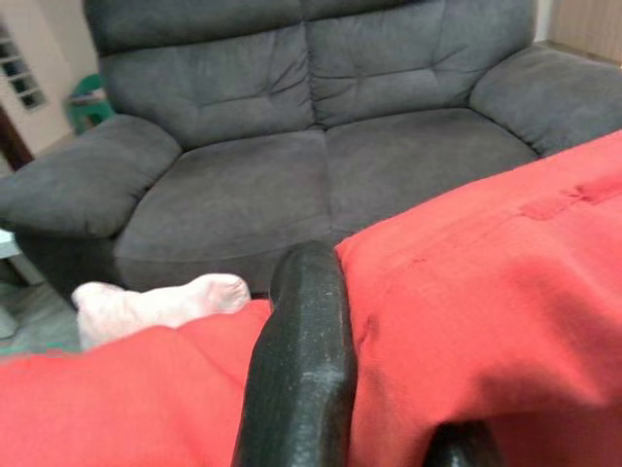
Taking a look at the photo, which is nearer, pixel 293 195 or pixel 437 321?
pixel 437 321

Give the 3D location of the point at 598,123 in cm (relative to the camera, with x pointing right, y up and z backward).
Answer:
(57.3, 21.9, -79.5)

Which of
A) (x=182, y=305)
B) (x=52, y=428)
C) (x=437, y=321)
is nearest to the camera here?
(x=437, y=321)

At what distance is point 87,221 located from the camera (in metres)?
0.849

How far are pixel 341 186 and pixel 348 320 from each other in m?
0.855

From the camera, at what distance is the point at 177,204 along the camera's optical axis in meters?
0.931

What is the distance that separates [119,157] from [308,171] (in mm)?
492

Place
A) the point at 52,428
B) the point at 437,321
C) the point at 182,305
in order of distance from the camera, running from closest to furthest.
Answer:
the point at 437,321, the point at 52,428, the point at 182,305

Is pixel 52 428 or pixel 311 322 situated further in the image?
pixel 52 428

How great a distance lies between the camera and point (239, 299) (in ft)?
2.887

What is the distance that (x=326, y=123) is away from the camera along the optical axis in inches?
50.35

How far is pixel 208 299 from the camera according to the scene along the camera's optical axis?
862 millimetres

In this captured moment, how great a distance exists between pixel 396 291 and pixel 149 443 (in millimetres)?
60

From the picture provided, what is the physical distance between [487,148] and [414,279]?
0.955 metres

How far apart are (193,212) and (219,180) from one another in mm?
117

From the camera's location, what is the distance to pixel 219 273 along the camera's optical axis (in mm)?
888

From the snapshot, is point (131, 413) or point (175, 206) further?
point (175, 206)

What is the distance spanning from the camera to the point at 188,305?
2.831ft

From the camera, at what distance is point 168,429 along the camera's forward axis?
8.2cm

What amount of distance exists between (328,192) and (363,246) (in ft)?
2.715

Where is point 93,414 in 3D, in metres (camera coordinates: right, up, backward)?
(-0.047, -0.039, -0.084)

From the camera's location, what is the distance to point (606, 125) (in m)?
0.784

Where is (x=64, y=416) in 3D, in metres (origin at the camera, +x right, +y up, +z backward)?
(-0.052, -0.039, -0.083)
